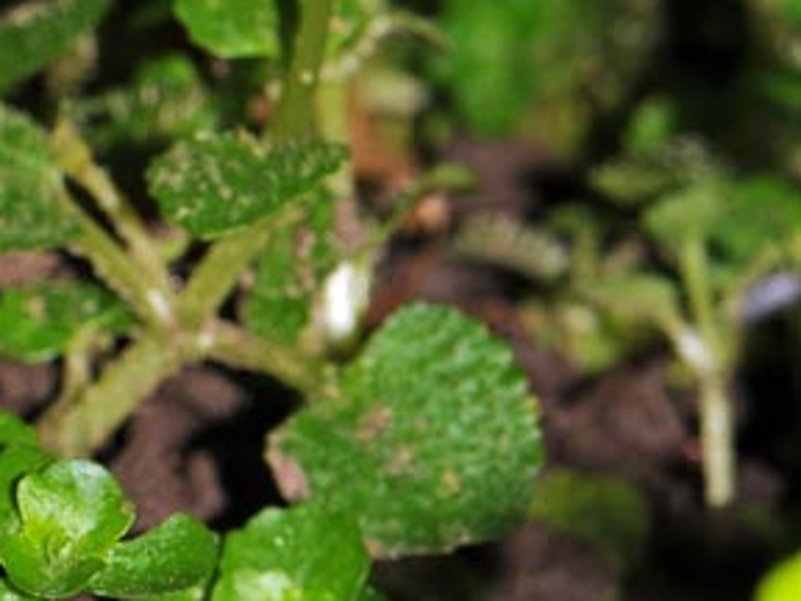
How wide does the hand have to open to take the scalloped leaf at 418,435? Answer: about 15 millimeters
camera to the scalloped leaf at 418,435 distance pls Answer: about 222 millimeters
